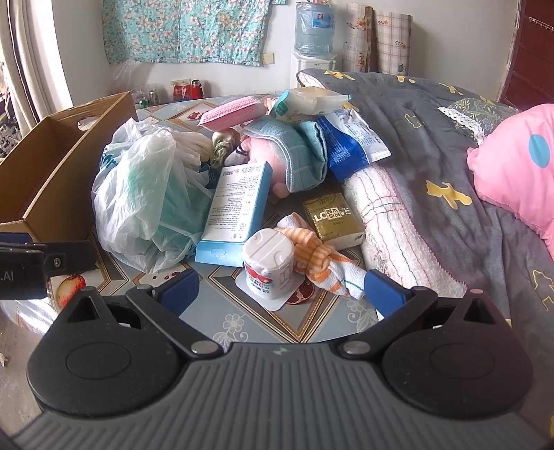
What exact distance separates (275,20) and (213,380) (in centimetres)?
195.3

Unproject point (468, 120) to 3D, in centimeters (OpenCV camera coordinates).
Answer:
(42.5, -20.6, 44.7)

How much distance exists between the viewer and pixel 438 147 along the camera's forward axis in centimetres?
43.2

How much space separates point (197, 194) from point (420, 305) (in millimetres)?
310

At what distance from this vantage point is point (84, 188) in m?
0.34

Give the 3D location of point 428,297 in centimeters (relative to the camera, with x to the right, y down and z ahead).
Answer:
(5.3, 3.1, 7.8)

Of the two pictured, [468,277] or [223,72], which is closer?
[468,277]

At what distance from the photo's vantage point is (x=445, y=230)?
0.30m

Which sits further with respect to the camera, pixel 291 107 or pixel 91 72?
pixel 91 72

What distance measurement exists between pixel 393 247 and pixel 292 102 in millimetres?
255

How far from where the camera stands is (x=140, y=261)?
0.30 meters

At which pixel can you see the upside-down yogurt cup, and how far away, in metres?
(268, 264), 0.248 metres

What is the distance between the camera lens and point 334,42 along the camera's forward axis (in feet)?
4.91

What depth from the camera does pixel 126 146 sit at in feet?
1.02

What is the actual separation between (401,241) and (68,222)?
47.0cm

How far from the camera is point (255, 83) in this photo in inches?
70.30

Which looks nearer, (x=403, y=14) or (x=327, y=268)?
(x=327, y=268)

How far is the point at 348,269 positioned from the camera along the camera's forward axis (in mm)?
266

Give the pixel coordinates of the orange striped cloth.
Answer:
[322,266]
